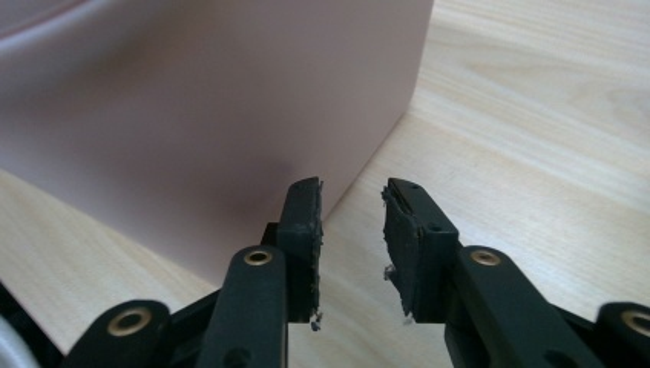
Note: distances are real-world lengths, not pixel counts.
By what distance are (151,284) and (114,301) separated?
0.017m

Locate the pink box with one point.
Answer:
(192, 98)

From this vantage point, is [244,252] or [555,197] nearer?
[244,252]

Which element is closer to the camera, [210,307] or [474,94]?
[210,307]

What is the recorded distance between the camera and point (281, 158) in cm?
8.7

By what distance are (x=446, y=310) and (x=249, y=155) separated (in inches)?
2.26

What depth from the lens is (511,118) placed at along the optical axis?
0.182 metres

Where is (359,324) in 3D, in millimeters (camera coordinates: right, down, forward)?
(14, 58, 137)

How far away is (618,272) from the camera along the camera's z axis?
13.8 centimetres

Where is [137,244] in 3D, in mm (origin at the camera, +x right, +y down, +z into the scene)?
(-91, 30, 162)

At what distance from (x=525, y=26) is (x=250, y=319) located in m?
0.254

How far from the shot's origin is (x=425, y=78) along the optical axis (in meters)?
0.203

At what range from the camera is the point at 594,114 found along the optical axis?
0.588 ft

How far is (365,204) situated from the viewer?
16.4 cm

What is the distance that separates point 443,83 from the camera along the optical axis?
199 mm

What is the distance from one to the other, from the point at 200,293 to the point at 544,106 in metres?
0.204

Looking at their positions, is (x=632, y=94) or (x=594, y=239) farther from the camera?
(x=632, y=94)

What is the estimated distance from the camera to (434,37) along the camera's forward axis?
0.725ft
